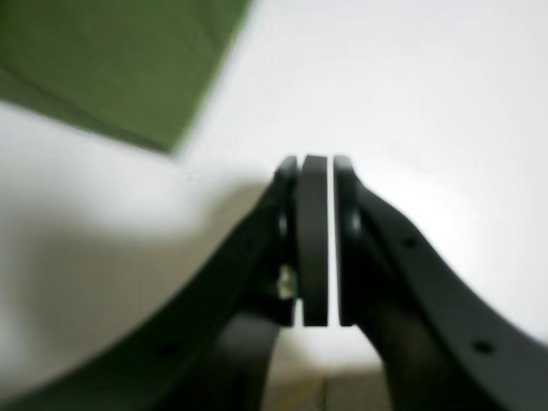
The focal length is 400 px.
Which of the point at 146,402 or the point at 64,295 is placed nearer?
the point at 146,402

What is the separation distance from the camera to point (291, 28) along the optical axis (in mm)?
178

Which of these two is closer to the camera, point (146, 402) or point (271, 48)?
point (146, 402)

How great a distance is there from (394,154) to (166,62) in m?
0.11

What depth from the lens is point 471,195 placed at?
175mm

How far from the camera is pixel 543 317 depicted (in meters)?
0.18

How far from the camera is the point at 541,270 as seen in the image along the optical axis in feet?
0.58

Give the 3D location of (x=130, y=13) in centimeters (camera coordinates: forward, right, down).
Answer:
(17.9, -5.9, -8.1)

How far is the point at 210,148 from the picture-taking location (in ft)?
0.59

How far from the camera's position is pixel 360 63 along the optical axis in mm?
177

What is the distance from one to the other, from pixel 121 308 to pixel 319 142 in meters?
0.11

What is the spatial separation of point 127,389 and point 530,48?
21.0cm

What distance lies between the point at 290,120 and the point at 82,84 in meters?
0.09

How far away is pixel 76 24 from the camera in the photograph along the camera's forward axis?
0.18 m

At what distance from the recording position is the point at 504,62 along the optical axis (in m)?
0.18

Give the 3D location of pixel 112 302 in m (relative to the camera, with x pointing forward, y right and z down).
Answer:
(0.179, -0.066, 0.041)

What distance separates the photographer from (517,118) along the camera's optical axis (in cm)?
17.5

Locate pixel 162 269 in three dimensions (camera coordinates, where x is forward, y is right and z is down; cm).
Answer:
(17.9, -4.6, 2.7)

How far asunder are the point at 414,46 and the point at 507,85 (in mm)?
48

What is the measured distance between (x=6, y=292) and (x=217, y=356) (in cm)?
15.5
